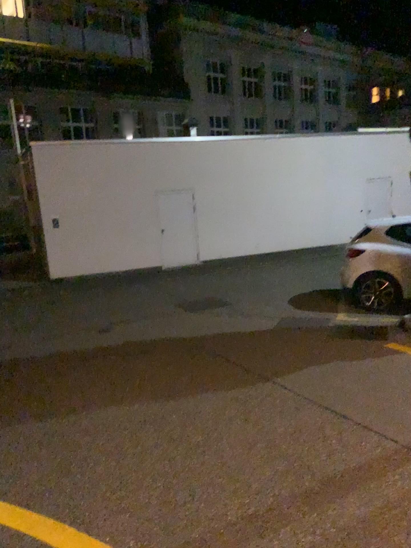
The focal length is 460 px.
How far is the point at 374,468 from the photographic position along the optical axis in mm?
2959

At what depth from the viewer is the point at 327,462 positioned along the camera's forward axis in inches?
121

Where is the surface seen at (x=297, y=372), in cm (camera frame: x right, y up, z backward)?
(94, -106, -464)

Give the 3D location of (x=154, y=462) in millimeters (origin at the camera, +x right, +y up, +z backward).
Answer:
(-359, -1384, -3254)

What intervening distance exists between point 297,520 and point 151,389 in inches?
88.5

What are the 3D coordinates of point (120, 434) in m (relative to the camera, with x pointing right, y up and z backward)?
(-0.68, -1.34, -3.69)

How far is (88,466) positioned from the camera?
3.28 meters

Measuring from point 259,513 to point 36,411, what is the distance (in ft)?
8.06

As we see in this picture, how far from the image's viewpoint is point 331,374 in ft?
14.8

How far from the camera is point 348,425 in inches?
139

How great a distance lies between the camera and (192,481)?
300cm

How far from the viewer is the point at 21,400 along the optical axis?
4.51m

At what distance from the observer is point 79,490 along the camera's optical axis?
3018 millimetres

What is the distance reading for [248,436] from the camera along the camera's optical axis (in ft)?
11.4
